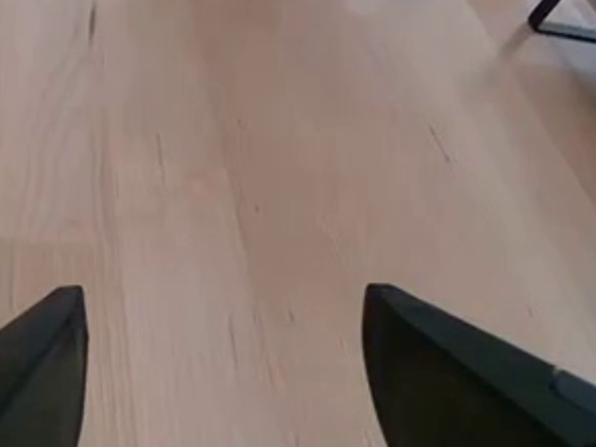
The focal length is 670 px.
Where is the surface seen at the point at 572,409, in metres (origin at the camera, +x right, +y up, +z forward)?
(0.027, -0.019, 0.075)

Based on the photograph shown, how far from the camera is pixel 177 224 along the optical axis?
0.797 feet

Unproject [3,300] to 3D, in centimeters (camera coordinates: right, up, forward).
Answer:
(-9.2, -2.4, 19.7)

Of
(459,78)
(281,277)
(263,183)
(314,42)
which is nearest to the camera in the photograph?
(281,277)

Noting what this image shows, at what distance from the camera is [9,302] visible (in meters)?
0.198

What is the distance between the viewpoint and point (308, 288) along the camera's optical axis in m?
0.251

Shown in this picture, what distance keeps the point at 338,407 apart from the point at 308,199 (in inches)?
3.43

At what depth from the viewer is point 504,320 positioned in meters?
0.282

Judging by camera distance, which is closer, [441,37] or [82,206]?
[82,206]

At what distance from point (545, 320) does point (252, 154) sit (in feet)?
0.437

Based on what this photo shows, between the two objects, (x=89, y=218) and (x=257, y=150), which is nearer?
(x=89, y=218)

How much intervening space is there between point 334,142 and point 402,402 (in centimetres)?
21.8

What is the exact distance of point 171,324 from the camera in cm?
21.8

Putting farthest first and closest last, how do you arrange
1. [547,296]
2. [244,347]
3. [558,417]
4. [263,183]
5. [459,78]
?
[459,78]
[547,296]
[263,183]
[244,347]
[558,417]

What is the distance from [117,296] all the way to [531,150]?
0.766 ft

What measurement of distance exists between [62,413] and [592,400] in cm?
6.1

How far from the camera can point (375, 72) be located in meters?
0.352

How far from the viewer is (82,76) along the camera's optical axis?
0.881 ft

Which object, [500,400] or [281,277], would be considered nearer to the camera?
[500,400]

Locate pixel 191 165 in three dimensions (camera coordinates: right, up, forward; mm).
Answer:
(-43, 23, 263)

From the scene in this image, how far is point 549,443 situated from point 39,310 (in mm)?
62

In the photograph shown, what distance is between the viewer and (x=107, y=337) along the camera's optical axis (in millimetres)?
205

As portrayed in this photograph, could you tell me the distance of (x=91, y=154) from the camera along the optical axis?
24.6 cm
